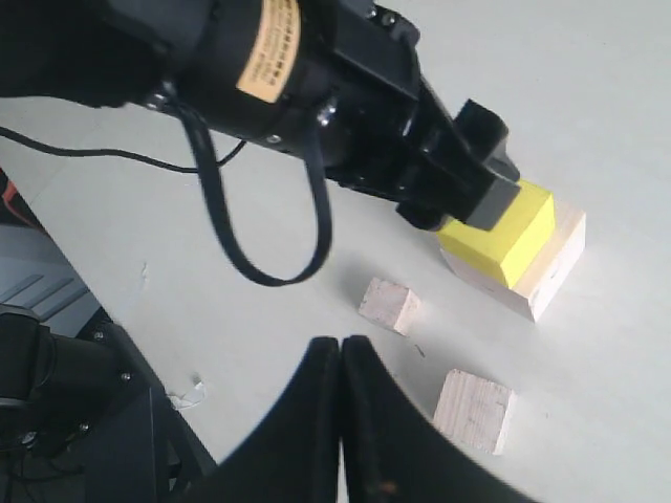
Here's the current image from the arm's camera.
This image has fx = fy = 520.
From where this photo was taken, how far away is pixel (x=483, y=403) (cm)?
The depth is 40.0 cm.
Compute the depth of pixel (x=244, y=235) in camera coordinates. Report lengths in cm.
Roughly 62.9 cm.
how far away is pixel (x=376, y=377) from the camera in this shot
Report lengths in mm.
That's 95 mm.
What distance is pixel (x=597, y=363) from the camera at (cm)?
Depth: 42.3 cm.
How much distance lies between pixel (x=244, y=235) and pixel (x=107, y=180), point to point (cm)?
My estimate is 28.7 cm.
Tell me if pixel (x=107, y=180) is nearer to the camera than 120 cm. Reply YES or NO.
YES.
